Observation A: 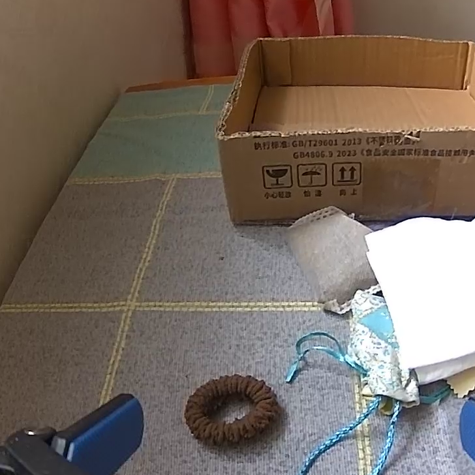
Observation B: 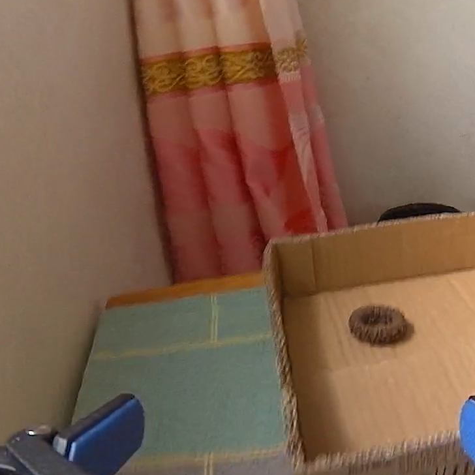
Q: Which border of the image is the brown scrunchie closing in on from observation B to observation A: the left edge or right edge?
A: Left edge.
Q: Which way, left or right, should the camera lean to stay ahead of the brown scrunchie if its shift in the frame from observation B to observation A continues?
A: Left.
